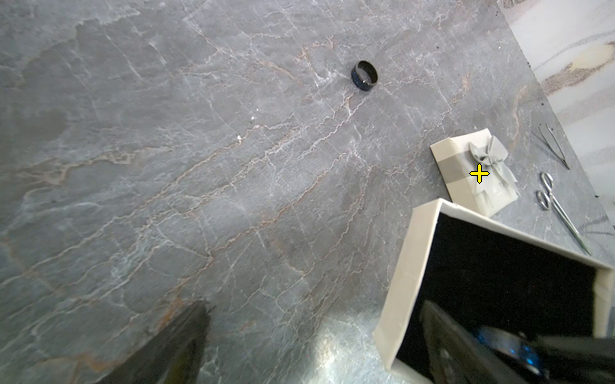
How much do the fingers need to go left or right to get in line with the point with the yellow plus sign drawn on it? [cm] Right 14.2 cm
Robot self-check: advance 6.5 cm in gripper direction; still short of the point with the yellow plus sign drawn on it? Yes
